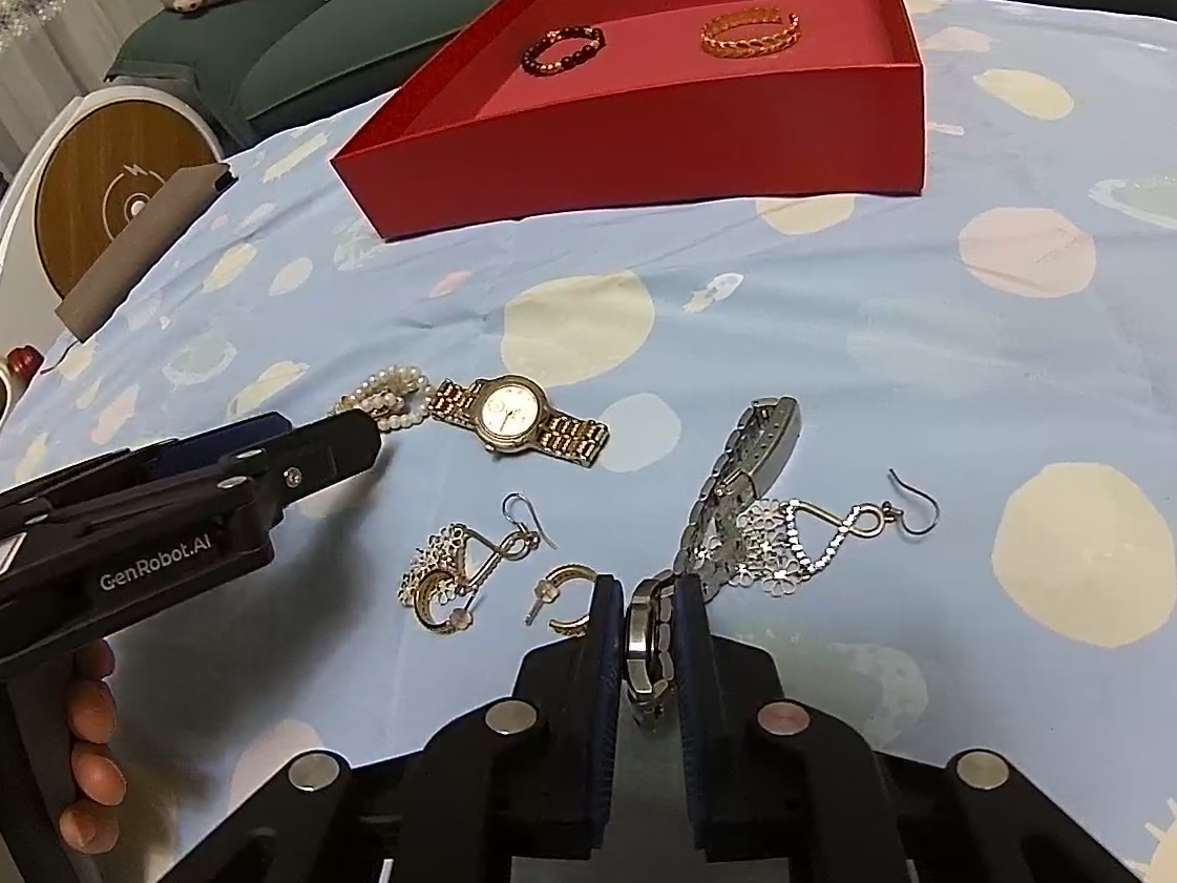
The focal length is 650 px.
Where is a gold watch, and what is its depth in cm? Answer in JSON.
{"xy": [508, 413], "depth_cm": 18.5}
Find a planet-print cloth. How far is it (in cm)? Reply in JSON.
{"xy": [1168, 328], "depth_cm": 14.2}
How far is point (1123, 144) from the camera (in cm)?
19.1
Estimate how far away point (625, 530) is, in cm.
15.8
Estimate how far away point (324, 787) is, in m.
0.06
